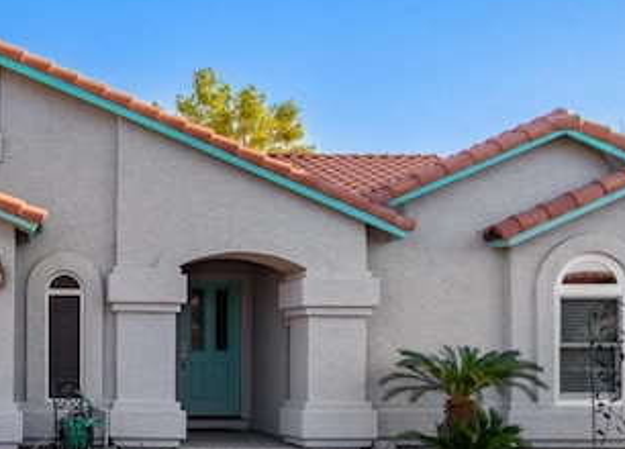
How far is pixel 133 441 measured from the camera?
15.5 metres

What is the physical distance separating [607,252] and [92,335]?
669 centimetres

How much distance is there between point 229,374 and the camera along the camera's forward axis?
18.9m

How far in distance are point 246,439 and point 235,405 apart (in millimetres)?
1847

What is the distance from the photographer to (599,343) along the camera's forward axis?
16970mm

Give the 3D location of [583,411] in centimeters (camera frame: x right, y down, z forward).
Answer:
(347, 240, 1677)

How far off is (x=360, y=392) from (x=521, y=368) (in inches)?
81.0

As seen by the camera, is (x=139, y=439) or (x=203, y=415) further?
(x=203, y=415)

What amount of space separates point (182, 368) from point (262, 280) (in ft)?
5.52

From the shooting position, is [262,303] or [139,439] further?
[262,303]

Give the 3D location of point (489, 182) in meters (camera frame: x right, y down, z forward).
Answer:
(2.34, -0.56, 17.30)

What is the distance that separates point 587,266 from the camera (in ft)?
56.0

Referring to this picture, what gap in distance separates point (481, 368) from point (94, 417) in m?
4.67

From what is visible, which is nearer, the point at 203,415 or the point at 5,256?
the point at 5,256

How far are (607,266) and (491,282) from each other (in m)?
1.52

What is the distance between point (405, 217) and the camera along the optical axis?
55.4 feet

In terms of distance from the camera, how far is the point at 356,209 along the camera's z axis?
1619cm

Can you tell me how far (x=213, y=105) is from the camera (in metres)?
44.0

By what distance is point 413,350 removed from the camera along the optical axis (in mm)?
16741

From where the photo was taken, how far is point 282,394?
17.1m

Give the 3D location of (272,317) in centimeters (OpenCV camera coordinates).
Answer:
(-55, 128, 1776)
